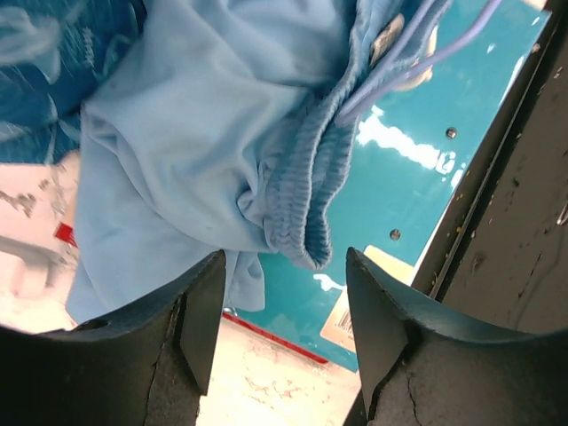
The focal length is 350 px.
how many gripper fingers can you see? Two.
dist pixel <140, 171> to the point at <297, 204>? 92 mm
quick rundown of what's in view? Light blue fabric, a darker blue item, a teal surface with a red edge, a purplish strip, a dark panel and two black gripper fingers.
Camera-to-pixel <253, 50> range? 197 mm
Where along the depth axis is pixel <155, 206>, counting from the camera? 204 mm
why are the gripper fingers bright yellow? They aren't, they're black.
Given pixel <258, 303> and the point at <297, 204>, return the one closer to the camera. the point at <297, 204>
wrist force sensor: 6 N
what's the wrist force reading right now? 6 N.
